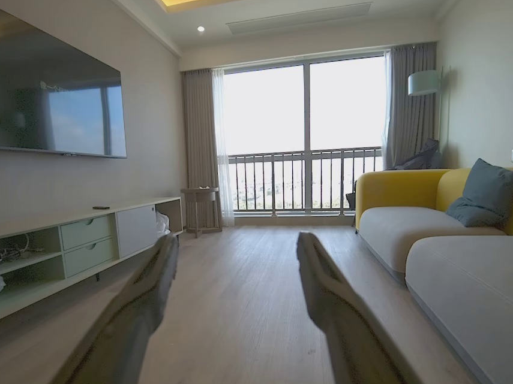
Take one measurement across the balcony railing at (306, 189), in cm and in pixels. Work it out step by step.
True size: about 73.0 cm
Edge pixels: (304, 151), (308, 212)
Size in pixels = sqrt((308 - 304)^2 + (212 - 151)^2) = 61 px
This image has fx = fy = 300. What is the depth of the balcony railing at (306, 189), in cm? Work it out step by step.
Distance from the camera = focal length * true size / size in pixels = 300 * 73.0 / 61 = 359.0 cm
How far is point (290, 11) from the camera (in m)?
2.974
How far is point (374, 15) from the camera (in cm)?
303.2
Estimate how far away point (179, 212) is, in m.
2.782
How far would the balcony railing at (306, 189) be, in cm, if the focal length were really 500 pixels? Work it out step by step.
Distance from the camera = focal length * true size / size in pixels = 500 * 73.0 / 61 = 598.4 cm
